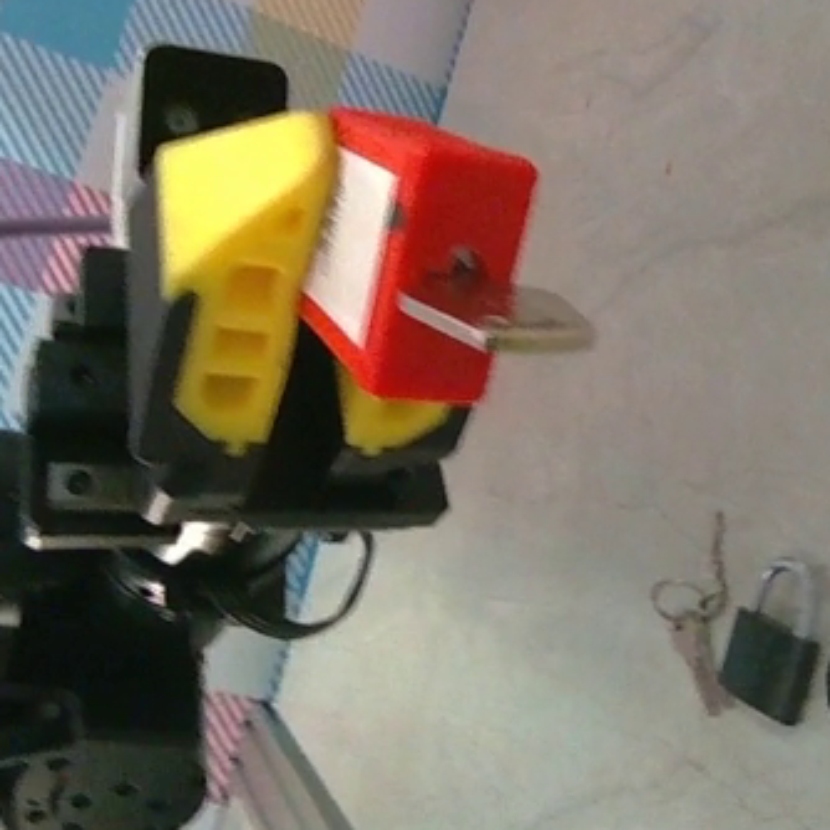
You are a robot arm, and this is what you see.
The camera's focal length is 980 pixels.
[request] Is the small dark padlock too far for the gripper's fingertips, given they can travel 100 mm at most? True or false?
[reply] true
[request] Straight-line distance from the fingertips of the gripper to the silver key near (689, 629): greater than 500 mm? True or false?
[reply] false
